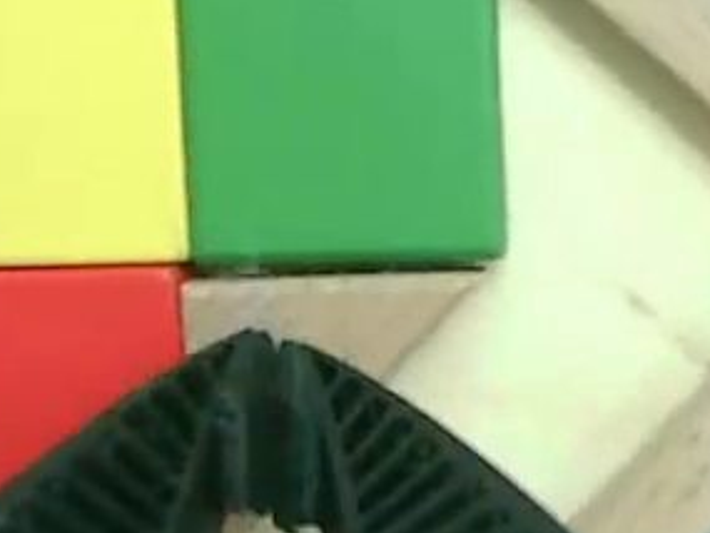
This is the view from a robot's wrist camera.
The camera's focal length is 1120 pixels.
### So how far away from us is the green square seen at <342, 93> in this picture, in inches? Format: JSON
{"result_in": 4.9}

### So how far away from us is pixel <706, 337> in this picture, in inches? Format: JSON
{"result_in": 5.0}

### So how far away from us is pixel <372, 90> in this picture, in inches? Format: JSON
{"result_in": 4.9}

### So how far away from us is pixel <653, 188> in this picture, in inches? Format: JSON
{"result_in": 4.9}

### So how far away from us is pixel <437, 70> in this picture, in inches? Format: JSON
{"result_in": 4.8}

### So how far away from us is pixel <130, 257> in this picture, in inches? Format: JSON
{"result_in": 5.2}

